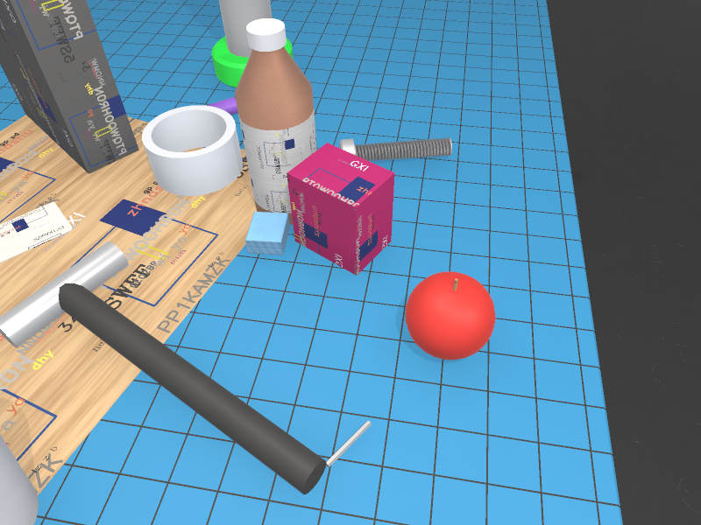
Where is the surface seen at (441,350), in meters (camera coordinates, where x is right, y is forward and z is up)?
(0.066, 0.405, -0.064)

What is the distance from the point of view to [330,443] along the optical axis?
1.285 ft

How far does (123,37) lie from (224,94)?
0.792ft

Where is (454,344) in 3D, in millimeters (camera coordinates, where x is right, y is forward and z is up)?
(74, 399, -59)

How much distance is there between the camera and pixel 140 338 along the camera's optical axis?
42.4 centimetres

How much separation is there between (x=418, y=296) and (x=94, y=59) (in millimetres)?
395

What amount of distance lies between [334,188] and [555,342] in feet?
0.710

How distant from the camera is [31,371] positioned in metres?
0.435

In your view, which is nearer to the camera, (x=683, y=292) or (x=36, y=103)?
(x=36, y=103)

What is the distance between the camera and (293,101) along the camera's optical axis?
0.455 metres

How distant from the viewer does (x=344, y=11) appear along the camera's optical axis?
87.3 centimetres

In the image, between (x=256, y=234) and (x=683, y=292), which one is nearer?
(x=256, y=234)

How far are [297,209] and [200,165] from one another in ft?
0.418

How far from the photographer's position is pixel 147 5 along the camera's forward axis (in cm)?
90.0

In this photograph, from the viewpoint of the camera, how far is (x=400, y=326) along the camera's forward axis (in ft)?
1.506

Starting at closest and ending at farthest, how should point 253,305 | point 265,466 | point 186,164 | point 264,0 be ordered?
point 265,466 → point 253,305 → point 186,164 → point 264,0

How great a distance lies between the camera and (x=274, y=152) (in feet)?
1.579
